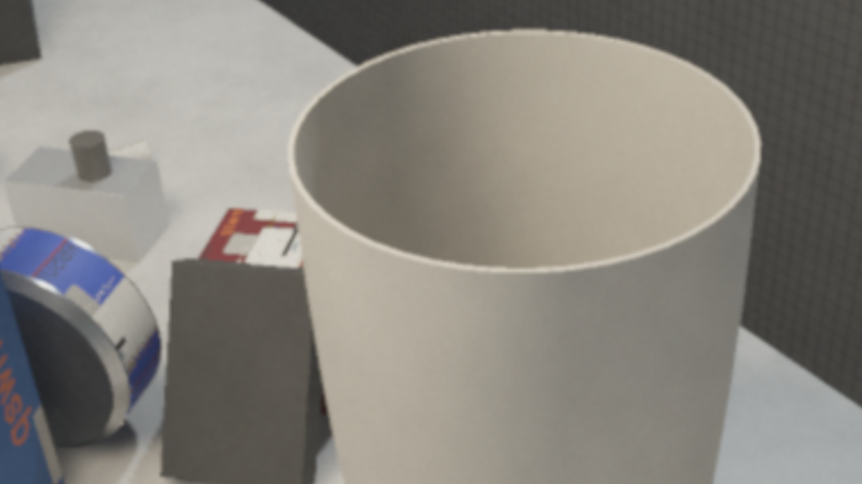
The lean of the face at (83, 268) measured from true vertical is 56 degrees.
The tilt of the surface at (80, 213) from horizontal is 90 degrees.
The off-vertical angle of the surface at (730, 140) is 0 degrees.
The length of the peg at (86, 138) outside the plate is 1.8 cm.
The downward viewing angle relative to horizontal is 35 degrees.
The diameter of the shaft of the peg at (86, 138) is 1.6 cm.
